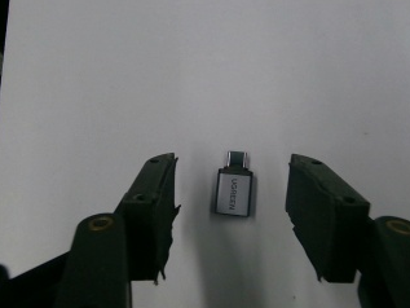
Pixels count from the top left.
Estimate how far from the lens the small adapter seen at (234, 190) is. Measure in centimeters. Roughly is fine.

11

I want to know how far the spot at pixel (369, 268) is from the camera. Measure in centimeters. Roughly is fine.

7

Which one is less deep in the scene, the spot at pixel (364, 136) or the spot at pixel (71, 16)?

spot at pixel (364, 136)

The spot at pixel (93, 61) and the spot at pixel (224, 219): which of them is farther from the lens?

spot at pixel (93, 61)

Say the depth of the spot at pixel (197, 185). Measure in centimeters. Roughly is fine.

12

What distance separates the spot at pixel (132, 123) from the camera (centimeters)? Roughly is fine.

13

